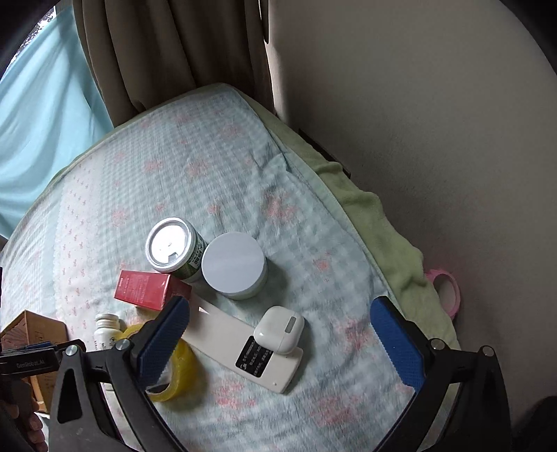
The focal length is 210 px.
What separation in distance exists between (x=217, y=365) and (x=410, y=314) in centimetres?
22.2

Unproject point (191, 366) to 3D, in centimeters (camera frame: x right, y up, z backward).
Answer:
(-9.3, -13.8, -18.5)

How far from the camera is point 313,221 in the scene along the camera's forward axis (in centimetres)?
25.7

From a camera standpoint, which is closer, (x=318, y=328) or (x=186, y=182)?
(x=318, y=328)

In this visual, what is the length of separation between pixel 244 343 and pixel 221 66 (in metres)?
0.740

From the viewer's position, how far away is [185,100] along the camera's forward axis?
446mm

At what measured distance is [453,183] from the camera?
0.250 meters

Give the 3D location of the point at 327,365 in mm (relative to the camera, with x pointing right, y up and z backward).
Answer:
(50, -134, -190)

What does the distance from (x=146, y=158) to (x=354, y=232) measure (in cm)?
39.8

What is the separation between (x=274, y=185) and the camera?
28.8 centimetres

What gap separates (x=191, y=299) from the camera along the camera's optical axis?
0.701ft

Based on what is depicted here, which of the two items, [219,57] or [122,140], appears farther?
[219,57]

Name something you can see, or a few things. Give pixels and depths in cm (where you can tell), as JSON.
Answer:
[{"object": "earbud case", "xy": [278, 329], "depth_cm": 18.7}, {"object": "can", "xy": [172, 249], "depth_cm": 20.0}, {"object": "remote", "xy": [243, 347], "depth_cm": 19.3}, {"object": "green towel", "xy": [376, 216], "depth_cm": 26.8}, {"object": "pink tape roll", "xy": [445, 292]}]

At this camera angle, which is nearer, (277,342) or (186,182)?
(277,342)

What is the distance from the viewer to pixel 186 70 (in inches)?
18.41

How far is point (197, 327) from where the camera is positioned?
0.671 ft

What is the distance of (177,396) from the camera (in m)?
0.174

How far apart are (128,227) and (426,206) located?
1.700 ft
